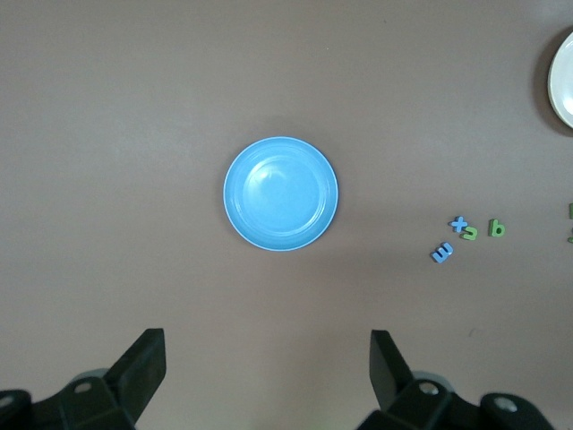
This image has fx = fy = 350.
### Find the depth of the blue plate at pixel (281, 193). A rough figure will do.
62 centimetres

### please estimate depth for the spot at (11, 204)
A rough figure will do.
61 centimetres

### How far away does the spot at (335, 173) sit from the point where this was shot? A rough figure will do.
63 centimetres

### What is the true 3D distance from the blue plate at pixel (281, 193) to the spot at (335, 173)? A rough figure will do.
10 centimetres

### what depth is the spot at (142, 288) at
A rough figure will do.
64 centimetres

### Depth of the spot at (31, 390) from the viewer? A rough figure will do.
66 centimetres

